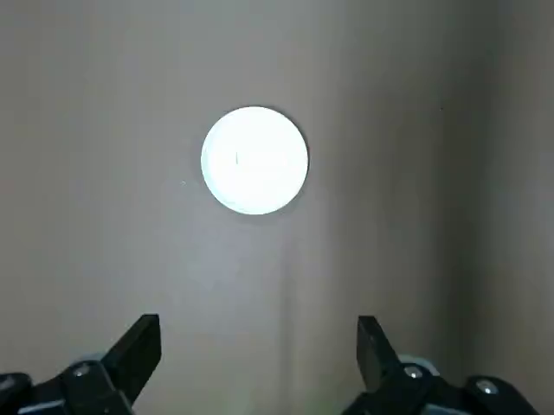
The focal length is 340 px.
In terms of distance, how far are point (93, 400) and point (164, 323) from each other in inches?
23.73

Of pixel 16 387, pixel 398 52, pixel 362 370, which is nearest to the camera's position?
pixel 16 387

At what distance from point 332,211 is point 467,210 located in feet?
0.800

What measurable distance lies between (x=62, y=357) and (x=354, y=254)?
595mm

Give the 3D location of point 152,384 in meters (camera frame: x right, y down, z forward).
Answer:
(-0.245, 0.336, 0.650)

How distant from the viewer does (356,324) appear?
62.8cm

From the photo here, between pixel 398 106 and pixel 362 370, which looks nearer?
pixel 362 370

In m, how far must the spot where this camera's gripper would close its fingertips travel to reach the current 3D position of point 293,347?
0.525

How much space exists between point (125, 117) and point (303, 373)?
1.897ft

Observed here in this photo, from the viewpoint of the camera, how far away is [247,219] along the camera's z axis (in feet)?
2.000

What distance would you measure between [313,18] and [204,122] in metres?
0.256

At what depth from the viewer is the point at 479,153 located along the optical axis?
23.18 inches

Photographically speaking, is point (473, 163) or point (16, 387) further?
point (473, 163)

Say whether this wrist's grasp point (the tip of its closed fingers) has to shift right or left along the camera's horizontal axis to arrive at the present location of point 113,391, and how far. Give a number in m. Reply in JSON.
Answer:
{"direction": "left", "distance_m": 0.034}

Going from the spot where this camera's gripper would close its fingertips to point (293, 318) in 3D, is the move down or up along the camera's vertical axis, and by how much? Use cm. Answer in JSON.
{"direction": "down", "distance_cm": 14.9}

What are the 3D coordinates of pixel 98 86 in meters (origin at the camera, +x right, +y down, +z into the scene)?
(-0.316, -0.221, 0.585)

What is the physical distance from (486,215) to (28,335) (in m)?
0.891

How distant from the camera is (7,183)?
0.608 meters

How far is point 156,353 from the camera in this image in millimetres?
141

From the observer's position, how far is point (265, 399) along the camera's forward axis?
2.136 feet

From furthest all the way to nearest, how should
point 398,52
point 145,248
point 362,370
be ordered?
point 145,248 > point 398,52 > point 362,370

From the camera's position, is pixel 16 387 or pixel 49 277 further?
pixel 49 277

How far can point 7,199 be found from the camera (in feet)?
2.004

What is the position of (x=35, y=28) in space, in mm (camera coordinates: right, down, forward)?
(-419, -317, 574)

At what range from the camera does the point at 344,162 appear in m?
0.595

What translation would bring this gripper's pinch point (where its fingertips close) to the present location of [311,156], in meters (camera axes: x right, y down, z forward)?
(0.066, -0.149, 0.439)

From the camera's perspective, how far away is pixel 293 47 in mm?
572
